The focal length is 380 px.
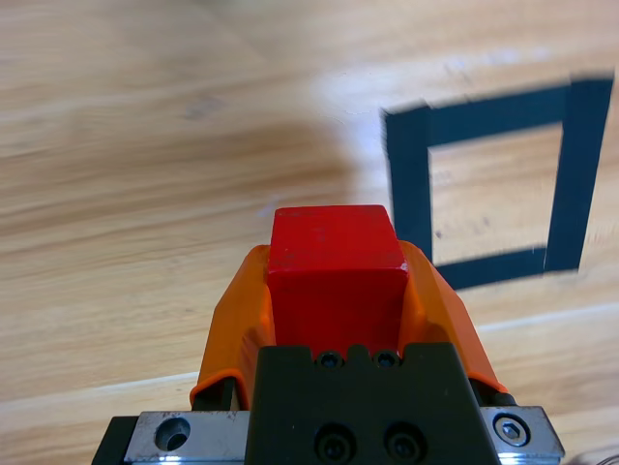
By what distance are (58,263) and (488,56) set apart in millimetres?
224

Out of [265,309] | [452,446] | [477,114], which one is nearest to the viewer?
[452,446]

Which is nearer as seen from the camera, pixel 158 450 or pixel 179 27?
pixel 158 450

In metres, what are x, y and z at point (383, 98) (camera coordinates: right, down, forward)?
(0.033, -0.060, 0.165)

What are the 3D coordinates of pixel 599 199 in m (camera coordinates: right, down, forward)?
(0.147, -0.018, 0.191)

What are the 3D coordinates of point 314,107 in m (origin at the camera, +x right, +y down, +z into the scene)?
(0.003, -0.056, 0.165)

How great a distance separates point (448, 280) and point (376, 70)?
4.56 inches

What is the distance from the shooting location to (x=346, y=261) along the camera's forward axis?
11.3 cm

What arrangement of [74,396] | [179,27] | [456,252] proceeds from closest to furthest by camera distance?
1. [179,27]
2. [456,252]
3. [74,396]

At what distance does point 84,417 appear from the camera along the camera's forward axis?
0.239 metres

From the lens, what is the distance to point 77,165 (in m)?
0.171

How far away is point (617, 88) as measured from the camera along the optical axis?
167mm

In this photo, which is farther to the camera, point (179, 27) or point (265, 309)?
point (179, 27)

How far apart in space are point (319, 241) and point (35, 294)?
0.555ft

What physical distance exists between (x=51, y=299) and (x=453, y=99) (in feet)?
0.735

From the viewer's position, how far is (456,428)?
6.4 cm

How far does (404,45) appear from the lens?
15.6 centimetres

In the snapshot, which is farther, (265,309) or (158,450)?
(265,309)

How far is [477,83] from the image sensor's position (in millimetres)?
164

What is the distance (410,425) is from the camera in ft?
0.213

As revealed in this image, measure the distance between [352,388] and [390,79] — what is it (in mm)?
134

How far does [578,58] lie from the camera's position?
16.1 centimetres

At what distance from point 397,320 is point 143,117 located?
133mm
